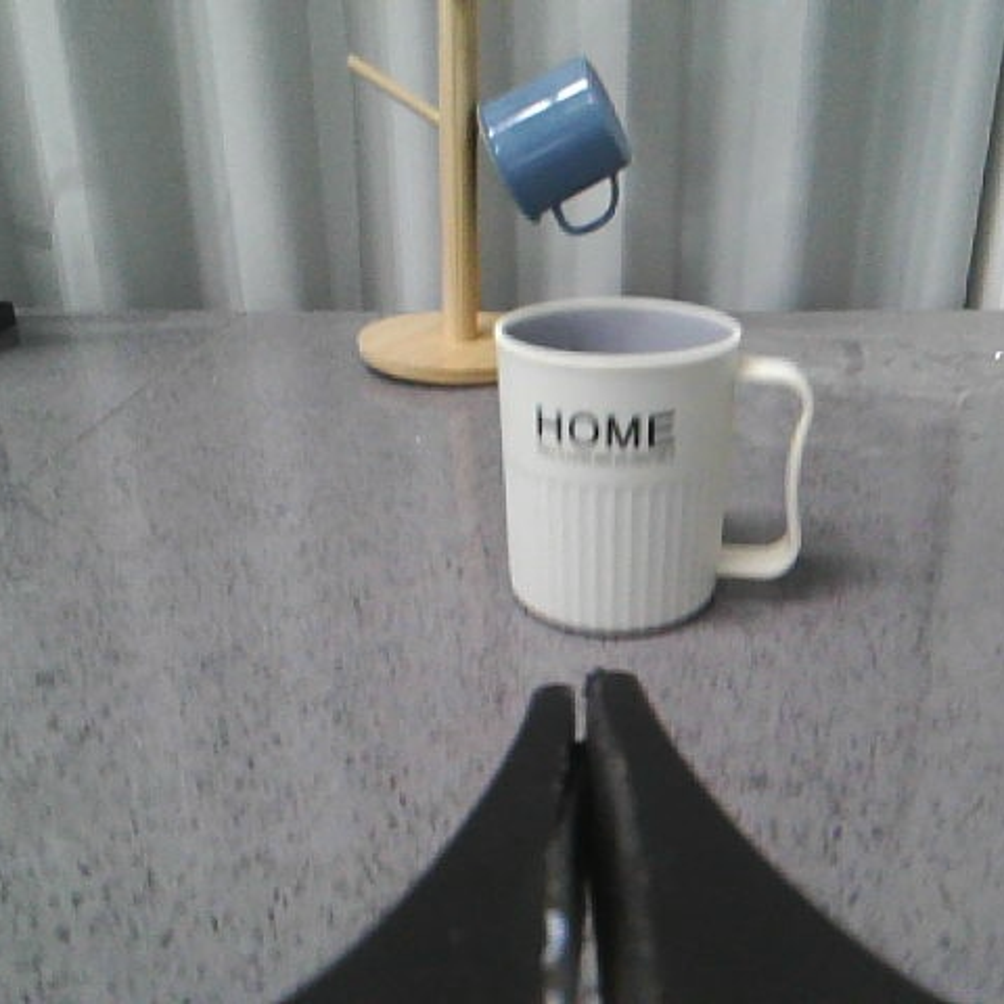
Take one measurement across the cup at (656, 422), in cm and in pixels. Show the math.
Actual span: about 11.7 cm
Edge pixels: (650, 299), (668, 625)
Apparent span = sqrt((668 - 650)^2 + (625 - 299)^2) = 326 px
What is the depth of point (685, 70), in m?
0.75
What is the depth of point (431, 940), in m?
0.07
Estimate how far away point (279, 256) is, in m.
0.77
